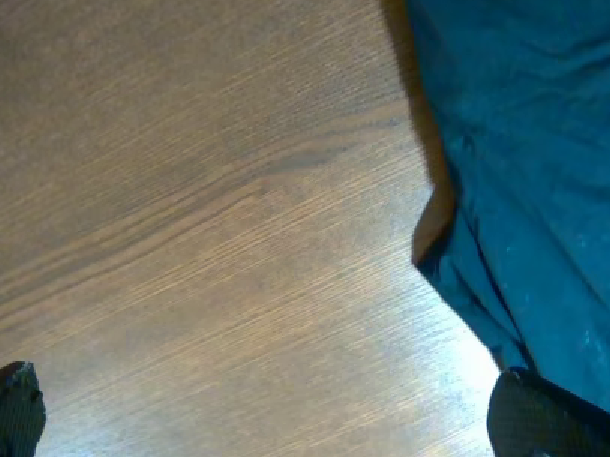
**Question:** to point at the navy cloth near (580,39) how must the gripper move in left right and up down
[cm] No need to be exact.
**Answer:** right: 17; up: 5

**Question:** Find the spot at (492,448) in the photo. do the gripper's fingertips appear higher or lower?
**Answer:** higher

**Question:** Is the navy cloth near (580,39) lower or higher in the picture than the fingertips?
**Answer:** higher

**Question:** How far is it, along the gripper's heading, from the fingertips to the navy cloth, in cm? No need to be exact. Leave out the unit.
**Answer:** 21

